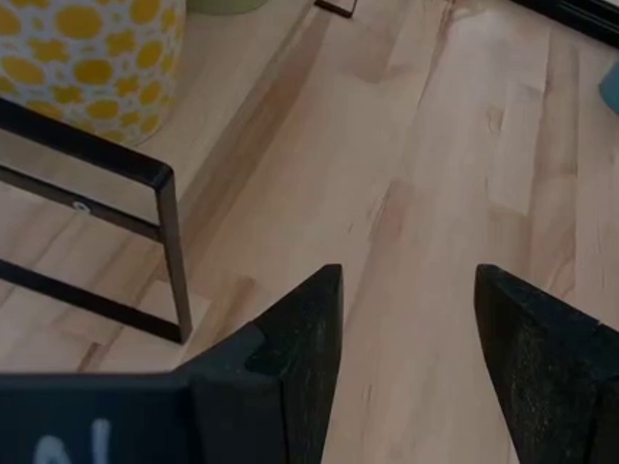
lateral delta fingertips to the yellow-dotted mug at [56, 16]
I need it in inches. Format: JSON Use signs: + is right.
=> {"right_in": -4.2}
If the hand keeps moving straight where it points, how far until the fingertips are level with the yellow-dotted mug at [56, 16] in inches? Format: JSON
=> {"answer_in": 2.1}
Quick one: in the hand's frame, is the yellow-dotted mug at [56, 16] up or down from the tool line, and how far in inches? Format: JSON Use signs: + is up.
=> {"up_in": 2.5}
